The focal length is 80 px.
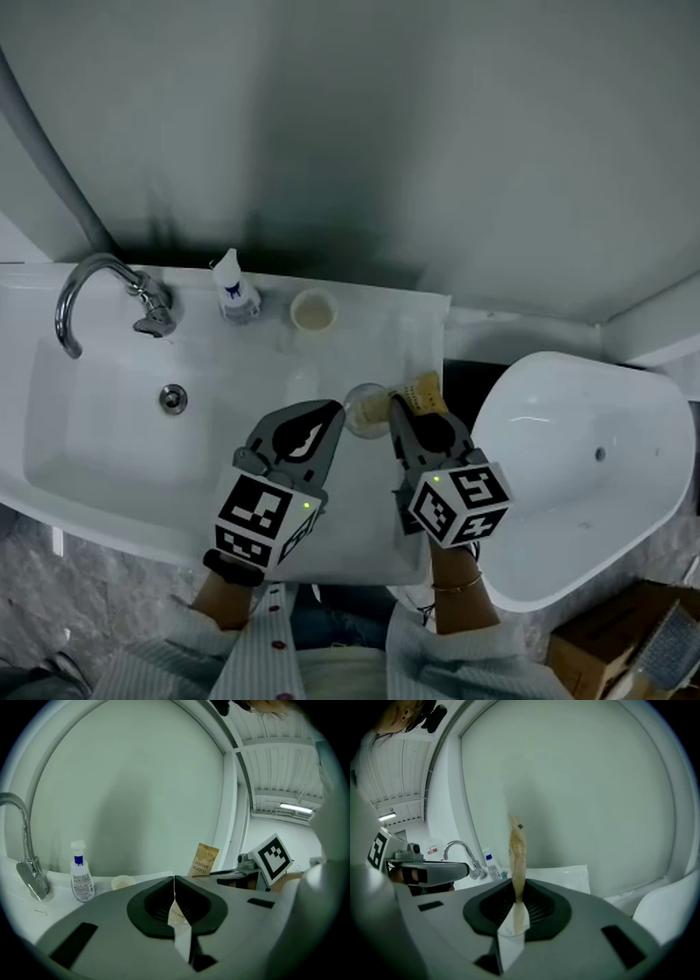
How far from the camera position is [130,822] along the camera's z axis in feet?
1.214

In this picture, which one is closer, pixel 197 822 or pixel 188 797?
pixel 188 797

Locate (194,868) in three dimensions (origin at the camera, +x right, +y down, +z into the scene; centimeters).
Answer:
(4.4, 6.5, 16.8)

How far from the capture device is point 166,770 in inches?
16.49

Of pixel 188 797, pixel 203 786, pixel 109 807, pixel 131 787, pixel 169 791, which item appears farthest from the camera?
pixel 203 786

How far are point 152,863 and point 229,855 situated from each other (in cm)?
167.5

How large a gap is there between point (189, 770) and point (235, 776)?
874mm

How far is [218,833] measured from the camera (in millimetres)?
934

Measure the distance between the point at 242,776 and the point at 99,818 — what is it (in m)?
2.321

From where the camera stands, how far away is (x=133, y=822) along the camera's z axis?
1.255 ft

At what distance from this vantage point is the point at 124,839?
0.367 m

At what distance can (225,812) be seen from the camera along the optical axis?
88.5 centimetres

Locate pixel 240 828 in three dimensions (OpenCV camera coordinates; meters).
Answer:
(1.367, -0.211, 1.431)

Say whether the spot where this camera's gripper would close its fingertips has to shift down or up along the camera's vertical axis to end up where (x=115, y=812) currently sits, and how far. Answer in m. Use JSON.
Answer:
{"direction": "up", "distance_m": 0.172}

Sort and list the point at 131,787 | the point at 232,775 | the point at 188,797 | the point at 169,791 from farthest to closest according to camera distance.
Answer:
the point at 232,775 → the point at 188,797 → the point at 169,791 → the point at 131,787

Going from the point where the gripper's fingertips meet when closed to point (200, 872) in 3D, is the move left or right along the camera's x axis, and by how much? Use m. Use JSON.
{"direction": "right", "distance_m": 0.047}

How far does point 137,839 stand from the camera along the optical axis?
1.356ft

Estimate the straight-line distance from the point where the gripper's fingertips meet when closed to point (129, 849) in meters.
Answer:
0.372

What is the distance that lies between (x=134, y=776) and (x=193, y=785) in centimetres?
44.9

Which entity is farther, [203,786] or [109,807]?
[203,786]

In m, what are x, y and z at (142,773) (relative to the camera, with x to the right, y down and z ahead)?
(-0.166, -0.333, 0.347)

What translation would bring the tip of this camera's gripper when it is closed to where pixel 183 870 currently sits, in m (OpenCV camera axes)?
(0.072, 0.234, 0.603)

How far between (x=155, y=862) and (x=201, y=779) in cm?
78.6

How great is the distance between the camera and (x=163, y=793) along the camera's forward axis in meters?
0.449

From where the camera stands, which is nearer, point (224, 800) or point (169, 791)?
point (169, 791)

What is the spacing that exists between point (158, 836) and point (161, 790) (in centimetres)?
27.2

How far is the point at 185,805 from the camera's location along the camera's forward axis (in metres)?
0.575
